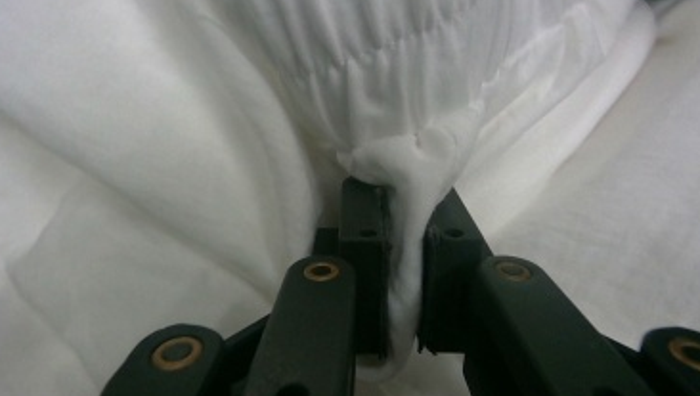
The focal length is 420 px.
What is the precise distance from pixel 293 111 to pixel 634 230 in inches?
4.30

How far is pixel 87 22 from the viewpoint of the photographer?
11.1 centimetres

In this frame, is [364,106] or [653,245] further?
[653,245]

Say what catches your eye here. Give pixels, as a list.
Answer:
- ribbed band (406,169)

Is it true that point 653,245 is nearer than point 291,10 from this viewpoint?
No

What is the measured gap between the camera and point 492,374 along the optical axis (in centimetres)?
6.8

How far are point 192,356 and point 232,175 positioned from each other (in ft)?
0.19

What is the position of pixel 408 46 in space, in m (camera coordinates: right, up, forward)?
(0.013, 0.033, 0.091)

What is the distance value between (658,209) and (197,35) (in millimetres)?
148

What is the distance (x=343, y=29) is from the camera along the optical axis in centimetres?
8.8

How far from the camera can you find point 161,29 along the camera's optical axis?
0.11m

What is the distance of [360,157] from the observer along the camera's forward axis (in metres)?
0.10

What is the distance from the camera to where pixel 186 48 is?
0.11 meters

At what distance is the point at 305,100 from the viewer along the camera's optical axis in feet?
0.32

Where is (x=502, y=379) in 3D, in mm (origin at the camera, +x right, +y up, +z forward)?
(24, -28, 64)

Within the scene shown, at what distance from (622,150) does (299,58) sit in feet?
0.40

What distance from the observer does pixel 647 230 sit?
0.416ft
